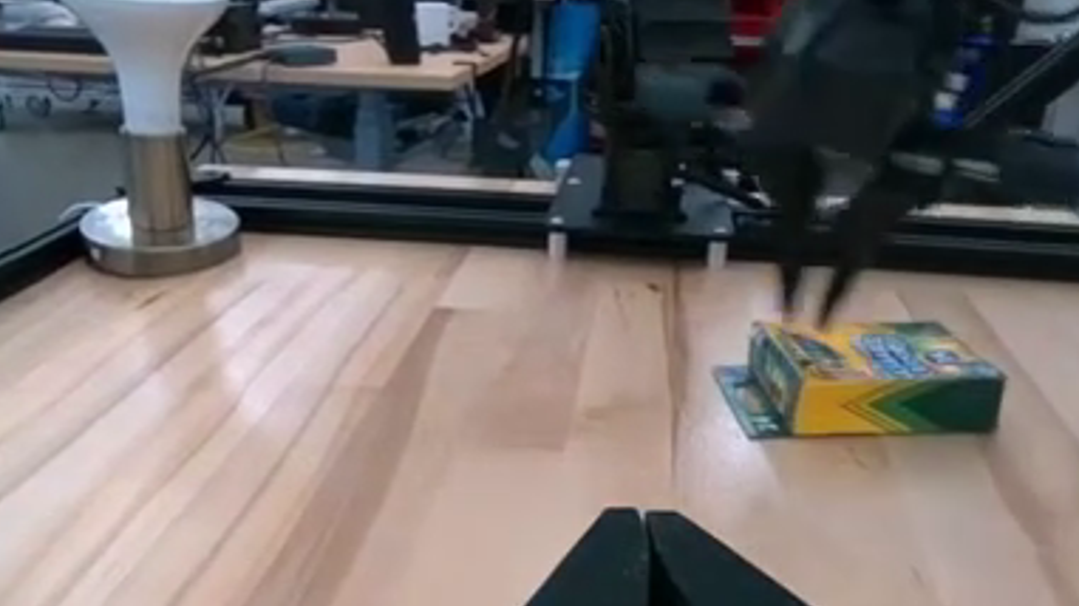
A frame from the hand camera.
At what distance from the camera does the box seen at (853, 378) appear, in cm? 40.2 cm
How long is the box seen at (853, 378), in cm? 13.0 cm
